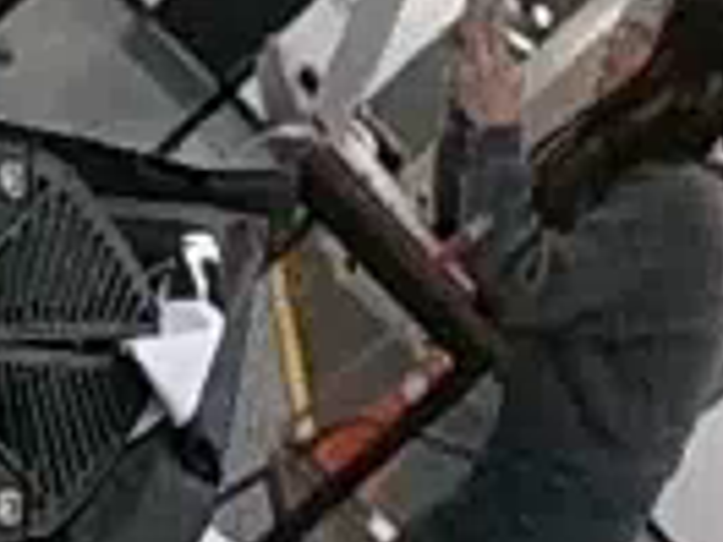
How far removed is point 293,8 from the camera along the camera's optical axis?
7285 millimetres

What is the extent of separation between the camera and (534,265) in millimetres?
1490

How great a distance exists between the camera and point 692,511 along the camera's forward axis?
24.522 ft

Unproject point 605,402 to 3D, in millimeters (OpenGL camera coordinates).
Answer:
(315, -169, -1500)

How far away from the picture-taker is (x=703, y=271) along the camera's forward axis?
1486 millimetres

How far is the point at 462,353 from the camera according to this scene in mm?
1420

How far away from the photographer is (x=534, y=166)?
156.8cm

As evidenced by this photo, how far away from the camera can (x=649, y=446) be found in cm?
151.1

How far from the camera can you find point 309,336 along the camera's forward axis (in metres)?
4.768

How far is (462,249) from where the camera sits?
149.3 cm
